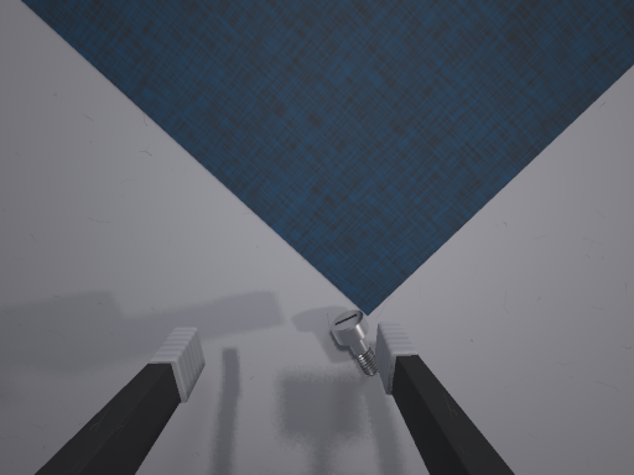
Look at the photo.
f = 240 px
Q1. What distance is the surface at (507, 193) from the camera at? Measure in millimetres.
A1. 146

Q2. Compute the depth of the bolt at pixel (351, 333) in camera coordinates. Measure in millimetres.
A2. 139

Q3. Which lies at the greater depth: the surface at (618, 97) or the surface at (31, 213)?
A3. surface at (31, 213)

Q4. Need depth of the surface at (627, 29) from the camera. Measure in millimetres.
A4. 129

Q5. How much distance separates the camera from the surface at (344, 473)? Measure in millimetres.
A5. 183

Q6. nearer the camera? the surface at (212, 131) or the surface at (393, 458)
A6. surface at (212, 131)

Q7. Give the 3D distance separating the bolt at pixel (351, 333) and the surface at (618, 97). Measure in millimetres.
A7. 205

